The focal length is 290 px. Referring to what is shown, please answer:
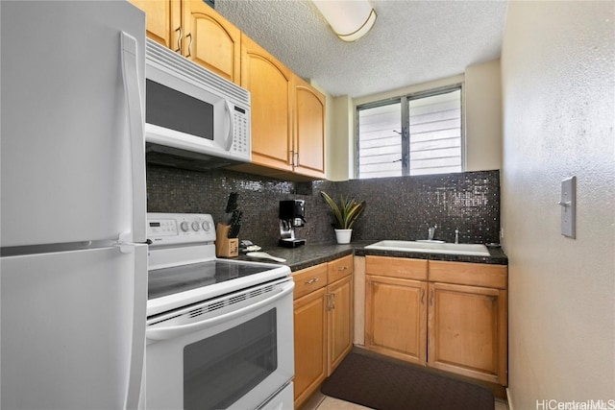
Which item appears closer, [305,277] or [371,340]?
[305,277]

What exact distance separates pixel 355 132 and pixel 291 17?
1.49m

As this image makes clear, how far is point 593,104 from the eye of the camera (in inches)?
18.9

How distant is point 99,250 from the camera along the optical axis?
0.58 m

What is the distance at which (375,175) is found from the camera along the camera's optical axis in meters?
3.01

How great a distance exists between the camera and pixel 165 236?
1423mm

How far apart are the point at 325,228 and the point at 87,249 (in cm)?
235

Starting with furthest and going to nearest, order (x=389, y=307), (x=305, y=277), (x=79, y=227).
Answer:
(x=389, y=307), (x=305, y=277), (x=79, y=227)

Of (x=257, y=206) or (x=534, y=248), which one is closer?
(x=534, y=248)

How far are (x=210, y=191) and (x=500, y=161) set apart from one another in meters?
2.26

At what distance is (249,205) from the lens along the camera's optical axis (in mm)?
2080

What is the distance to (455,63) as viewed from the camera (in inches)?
94.3

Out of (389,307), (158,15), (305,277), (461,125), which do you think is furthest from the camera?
(461,125)

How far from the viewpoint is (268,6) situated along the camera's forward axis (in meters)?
1.73

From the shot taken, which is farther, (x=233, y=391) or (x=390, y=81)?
(x=390, y=81)

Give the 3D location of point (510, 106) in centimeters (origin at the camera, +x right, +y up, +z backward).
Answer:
(109, 53, -153)

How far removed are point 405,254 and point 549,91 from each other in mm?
1487

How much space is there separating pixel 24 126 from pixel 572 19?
1.04 metres

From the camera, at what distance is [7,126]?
46 cm

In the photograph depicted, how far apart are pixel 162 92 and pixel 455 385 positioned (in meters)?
2.39

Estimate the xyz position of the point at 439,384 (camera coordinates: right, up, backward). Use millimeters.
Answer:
(875, -1190, -1893)

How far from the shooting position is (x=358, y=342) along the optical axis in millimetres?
2229

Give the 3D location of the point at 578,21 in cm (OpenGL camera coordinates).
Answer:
(52, 35, -55)
